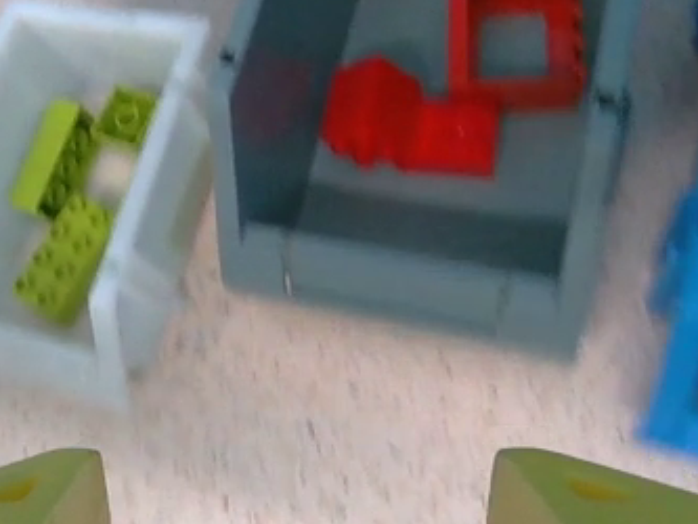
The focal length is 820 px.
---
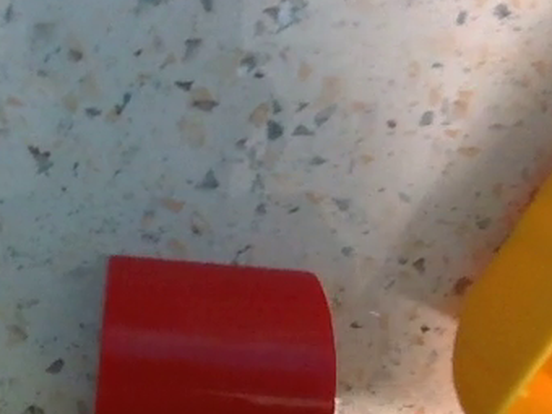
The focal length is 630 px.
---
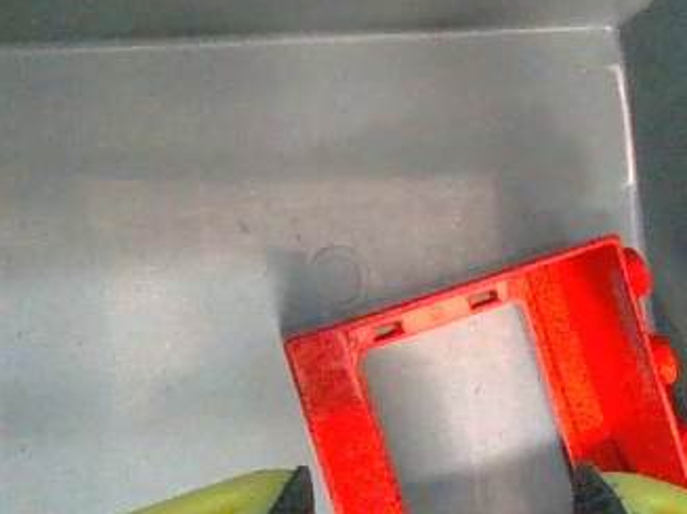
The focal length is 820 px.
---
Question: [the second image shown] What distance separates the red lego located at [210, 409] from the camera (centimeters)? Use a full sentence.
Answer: The red lego located at [210, 409] appears at a camera distance of 7.9 cm.

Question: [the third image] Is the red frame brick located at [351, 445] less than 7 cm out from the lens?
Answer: no

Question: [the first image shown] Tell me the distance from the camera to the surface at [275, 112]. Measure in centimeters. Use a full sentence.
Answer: Along the camera's viewing axis, the surface at [275, 112] is 36.0 cm out.

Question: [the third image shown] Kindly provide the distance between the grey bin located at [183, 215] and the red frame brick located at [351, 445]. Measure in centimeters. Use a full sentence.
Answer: Taking depth into account, the grey bin located at [183, 215] and the red frame brick located at [351, 445] are 5.7 cm apart.

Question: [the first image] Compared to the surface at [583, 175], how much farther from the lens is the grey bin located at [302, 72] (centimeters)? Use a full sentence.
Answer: The camera's distance to the grey bin located at [302, 72] is greater than its distance to the surface at [583, 175] by 9.6 cm.

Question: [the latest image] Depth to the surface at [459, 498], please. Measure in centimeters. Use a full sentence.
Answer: As far as I can tell, the surface at [459, 498] is 15.9 cm from the camera.

